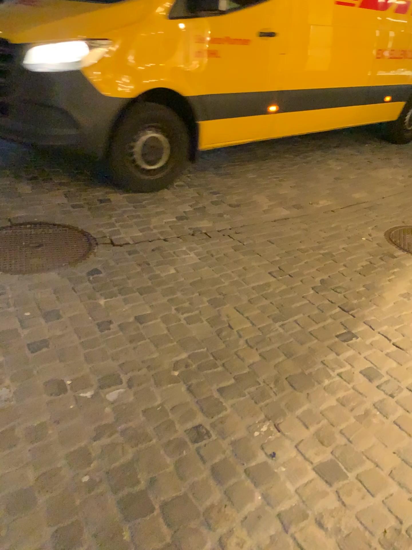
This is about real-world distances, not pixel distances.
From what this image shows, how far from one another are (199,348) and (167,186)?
2.21m

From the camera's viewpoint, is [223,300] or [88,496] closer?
[88,496]

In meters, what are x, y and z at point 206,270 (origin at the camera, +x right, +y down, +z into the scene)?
(0.00, 0.01, 2.71)

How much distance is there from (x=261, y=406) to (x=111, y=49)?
2.60 meters

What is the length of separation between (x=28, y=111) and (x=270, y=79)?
2128 millimetres

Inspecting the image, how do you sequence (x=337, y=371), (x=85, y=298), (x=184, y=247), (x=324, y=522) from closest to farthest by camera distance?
(x=324, y=522) < (x=337, y=371) < (x=85, y=298) < (x=184, y=247)

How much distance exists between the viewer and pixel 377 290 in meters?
2.63

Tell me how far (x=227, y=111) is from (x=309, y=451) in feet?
10.7

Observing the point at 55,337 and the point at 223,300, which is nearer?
the point at 55,337

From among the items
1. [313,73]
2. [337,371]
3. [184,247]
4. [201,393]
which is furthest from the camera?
[313,73]

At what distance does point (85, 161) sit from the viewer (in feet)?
13.4

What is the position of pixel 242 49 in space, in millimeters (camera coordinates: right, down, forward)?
(311, -1831, 3803)

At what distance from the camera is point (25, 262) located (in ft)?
8.75

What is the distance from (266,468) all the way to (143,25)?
298 centimetres

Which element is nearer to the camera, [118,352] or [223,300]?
[118,352]

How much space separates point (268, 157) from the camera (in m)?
4.99

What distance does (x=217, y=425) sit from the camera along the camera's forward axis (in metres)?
1.64

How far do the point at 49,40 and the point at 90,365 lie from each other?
7.80ft

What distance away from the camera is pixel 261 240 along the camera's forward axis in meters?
3.19

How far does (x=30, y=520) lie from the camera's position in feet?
4.16

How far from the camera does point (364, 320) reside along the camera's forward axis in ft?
7.65

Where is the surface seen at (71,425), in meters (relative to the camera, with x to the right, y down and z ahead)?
(-0.47, 0.54, 1.58)

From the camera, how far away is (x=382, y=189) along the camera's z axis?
4477 mm
